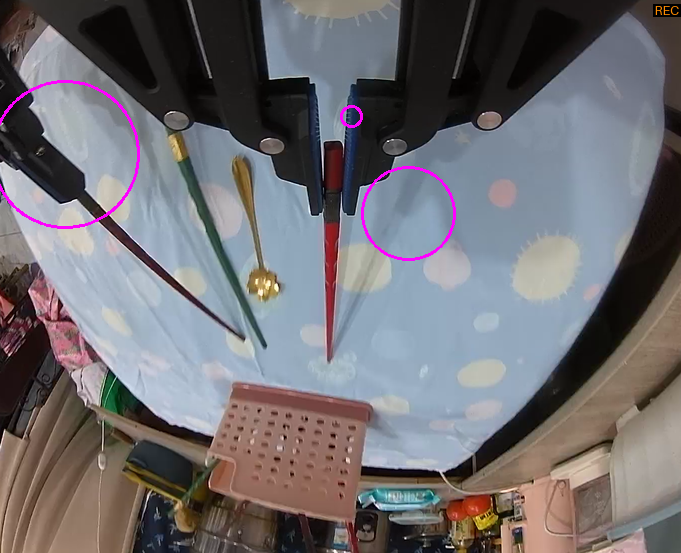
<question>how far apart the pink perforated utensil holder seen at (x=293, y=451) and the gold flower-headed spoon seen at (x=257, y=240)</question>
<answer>Approximately 24.1 cm</answer>
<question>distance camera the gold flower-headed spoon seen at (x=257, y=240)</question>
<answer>Approximately 22.4 cm</answer>
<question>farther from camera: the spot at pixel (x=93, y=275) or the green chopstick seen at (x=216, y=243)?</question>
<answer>The spot at pixel (x=93, y=275)</answer>
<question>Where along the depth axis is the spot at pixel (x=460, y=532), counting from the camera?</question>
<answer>Approximately 73.6 cm</answer>
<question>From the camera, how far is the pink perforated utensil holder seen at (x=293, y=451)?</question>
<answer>Approximately 30.8 cm</answer>
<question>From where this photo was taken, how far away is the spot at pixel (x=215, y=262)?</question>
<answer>Approximately 24.3 cm</answer>
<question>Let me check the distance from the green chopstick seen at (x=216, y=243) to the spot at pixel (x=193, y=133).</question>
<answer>Approximately 8.9 cm</answer>
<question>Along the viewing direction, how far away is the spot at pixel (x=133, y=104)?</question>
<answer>Approximately 15.7 cm</answer>
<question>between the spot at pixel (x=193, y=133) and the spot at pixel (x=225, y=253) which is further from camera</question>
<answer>The spot at pixel (x=225, y=253)</answer>
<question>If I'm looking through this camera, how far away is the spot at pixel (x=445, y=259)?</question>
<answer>Approximately 21.0 cm</answer>
